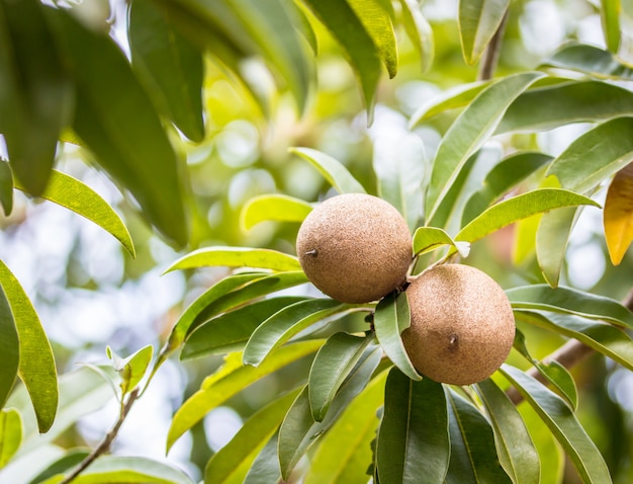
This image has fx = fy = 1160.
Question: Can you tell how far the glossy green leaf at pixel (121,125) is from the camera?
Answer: 41.4 cm

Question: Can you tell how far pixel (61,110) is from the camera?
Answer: 39.6 cm

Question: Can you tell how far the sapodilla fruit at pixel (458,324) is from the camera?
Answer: 55.0 cm

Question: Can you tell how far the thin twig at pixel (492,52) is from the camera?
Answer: 76.8 cm

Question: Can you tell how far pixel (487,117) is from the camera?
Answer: 64.4 cm

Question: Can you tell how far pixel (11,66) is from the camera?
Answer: 40.0 cm

